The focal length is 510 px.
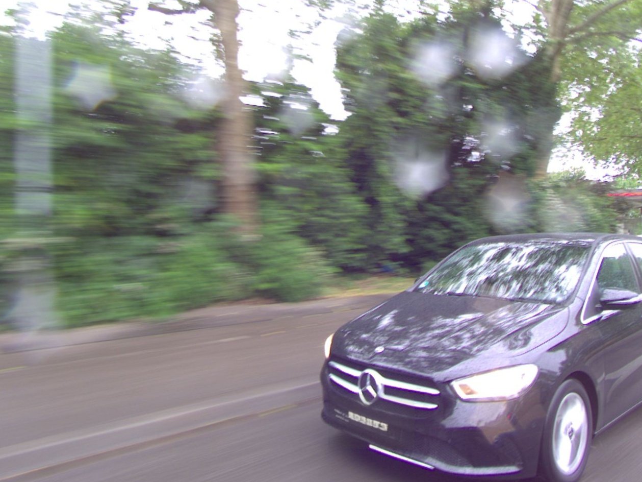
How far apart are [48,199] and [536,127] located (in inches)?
482

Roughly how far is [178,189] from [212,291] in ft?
6.57

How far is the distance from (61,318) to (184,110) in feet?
12.3

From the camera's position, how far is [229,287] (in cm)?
896

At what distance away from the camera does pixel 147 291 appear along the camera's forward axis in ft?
26.1

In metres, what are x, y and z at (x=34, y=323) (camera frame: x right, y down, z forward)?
(-3.84, 1.06, 6.95)

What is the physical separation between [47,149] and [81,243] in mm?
1396

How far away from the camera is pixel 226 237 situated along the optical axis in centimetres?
900

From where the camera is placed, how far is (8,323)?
6.81 meters

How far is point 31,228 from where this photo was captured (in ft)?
21.8

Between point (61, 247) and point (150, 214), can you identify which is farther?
point (150, 214)

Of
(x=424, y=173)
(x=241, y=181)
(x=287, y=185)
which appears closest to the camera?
(x=241, y=181)

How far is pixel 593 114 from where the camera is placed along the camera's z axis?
32.9 metres

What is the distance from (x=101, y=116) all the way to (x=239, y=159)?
271cm

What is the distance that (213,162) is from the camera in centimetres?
958

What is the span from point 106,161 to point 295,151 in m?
3.75

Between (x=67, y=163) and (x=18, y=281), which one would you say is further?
(x=67, y=163)

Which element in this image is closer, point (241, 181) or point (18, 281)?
point (18, 281)

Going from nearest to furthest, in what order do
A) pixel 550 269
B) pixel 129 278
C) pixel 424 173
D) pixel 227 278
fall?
pixel 550 269, pixel 129 278, pixel 227 278, pixel 424 173

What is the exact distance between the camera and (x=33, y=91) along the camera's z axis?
22.5 ft

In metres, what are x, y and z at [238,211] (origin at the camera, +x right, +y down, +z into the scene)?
(-1.62, -0.56, 10.05)

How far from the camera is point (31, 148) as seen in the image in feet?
22.6

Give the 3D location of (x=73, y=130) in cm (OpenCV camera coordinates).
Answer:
(-304, -130, 631)
